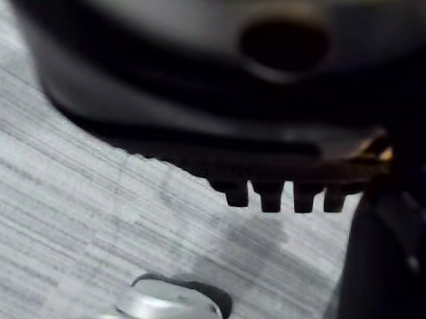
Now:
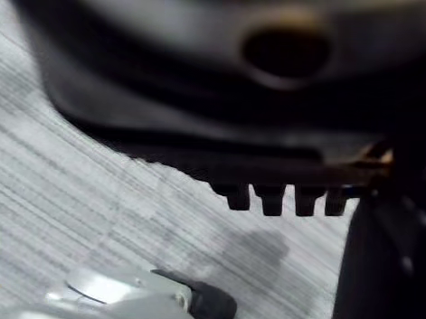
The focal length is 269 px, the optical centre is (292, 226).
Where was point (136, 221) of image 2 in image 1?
[120, 227]
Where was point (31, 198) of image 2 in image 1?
[8, 213]
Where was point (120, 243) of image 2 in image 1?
[107, 250]
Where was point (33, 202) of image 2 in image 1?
[11, 217]
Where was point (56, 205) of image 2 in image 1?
[35, 218]
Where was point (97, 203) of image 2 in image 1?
[77, 212]
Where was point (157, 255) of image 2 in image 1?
[146, 258]
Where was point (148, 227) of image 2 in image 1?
[133, 231]
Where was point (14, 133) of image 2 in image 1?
out of view
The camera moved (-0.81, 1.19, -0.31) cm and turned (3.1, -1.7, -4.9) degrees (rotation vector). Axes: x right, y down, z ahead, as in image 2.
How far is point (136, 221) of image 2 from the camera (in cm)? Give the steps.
Match in image 1: (120, 227)
Lens distortion: small
Corrected for the turn = (120, 227) rotated by (-3.1, 1.7, 4.9) degrees = (131, 227)
Disparity in y = 227 - 221 = 6 px, too small to triangulate
Estimated depth: about 55.2 cm
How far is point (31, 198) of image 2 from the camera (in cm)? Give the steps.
Match in image 1: (8, 213)
Lens distortion: small
Corrected for the turn = (8, 213) rotated by (-3.1, 1.7, 4.9) degrees = (27, 205)
Disparity in y = 205 - 198 = 7 px, too small to triangulate
Estimated depth: about 50.4 cm
